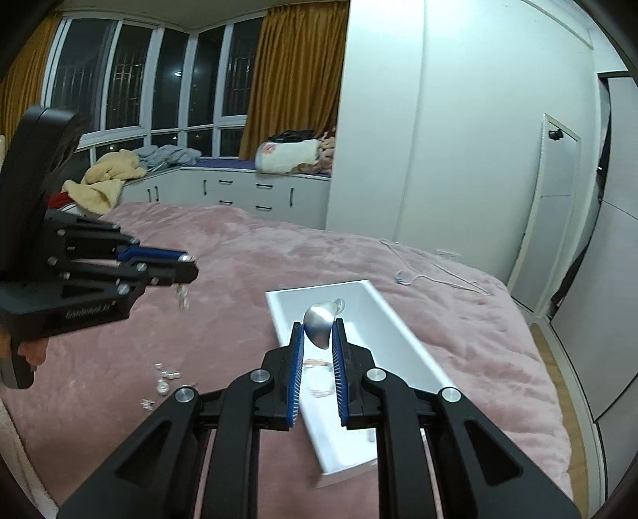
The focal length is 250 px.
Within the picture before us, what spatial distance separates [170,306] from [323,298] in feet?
0.992

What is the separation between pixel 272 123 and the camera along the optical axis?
1.854 m

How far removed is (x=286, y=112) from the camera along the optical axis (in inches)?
72.67

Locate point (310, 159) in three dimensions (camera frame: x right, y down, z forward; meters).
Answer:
(-0.055, -0.694, 1.499)

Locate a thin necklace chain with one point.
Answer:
[321,383]

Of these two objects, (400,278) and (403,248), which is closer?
(400,278)

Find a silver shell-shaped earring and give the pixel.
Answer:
(319,321)

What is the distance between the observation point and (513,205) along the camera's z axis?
104.3 cm

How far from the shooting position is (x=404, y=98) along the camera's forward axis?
0.931 m

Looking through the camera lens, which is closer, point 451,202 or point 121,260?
point 121,260

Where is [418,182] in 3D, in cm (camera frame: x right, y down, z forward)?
(51.8, -42.9, 114.9)

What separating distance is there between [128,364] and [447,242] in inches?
57.61

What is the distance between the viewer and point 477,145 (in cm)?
97.2

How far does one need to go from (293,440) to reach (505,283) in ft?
5.232

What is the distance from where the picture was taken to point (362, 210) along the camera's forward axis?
126.5 centimetres

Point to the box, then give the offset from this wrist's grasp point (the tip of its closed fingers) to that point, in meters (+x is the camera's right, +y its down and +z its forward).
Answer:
(399,331), offset (0.116, 0.060, 0.204)

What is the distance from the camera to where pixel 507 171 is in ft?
3.204

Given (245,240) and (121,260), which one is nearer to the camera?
(121,260)

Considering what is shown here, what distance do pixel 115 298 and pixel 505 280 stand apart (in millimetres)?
1747

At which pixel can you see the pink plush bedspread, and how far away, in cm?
(239, 272), 56.3 cm

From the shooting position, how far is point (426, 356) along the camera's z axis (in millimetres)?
286
